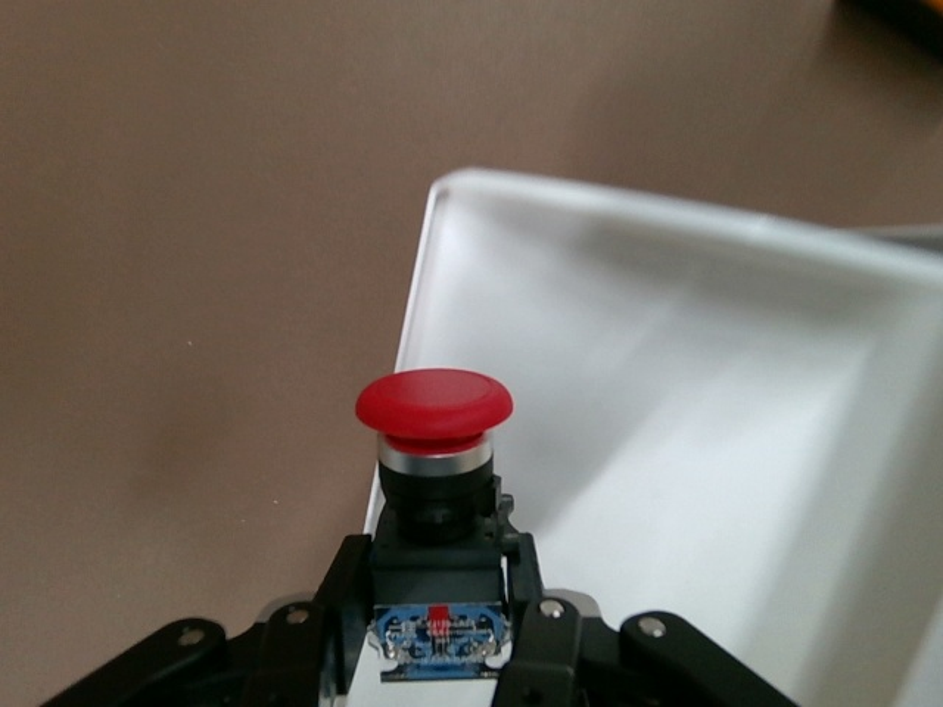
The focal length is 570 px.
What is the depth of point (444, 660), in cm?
14.6
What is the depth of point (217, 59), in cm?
29.6
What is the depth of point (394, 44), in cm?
29.5
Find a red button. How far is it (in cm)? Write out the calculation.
Location: (430, 411)
Edge pixels: (355, 410), (512, 410)
Apparent span = 512 − 355 = 157 px
True span ≈ 3.9 cm
Distance from the camera = focal length × true span ÷ apparent span = 570 × 3.9 ÷ 157 = 14.2 cm
